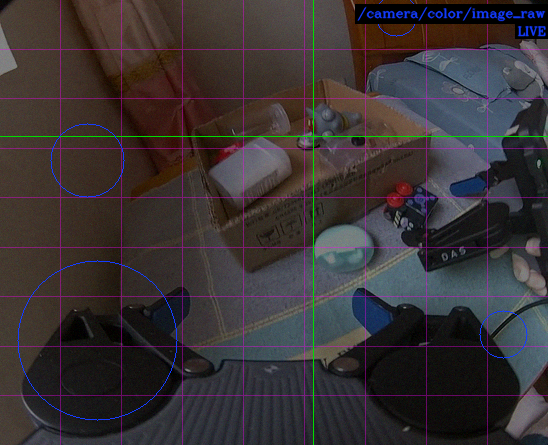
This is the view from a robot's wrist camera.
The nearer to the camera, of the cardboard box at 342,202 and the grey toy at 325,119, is the cardboard box.
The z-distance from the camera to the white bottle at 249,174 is 0.279 meters.
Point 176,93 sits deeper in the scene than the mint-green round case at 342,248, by 0.396 meters.
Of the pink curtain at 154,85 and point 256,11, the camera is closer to the pink curtain at 154,85.
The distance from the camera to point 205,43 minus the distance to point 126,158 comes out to 0.186 meters.
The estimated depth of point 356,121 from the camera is 0.310 meters.
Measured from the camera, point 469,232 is 0.147 meters away.
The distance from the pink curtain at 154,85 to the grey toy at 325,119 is 0.538 meters.
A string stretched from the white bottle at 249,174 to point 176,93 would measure 0.545 meters.
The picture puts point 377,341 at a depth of 0.069 meters.
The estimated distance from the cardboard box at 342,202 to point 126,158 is 0.593 meters.
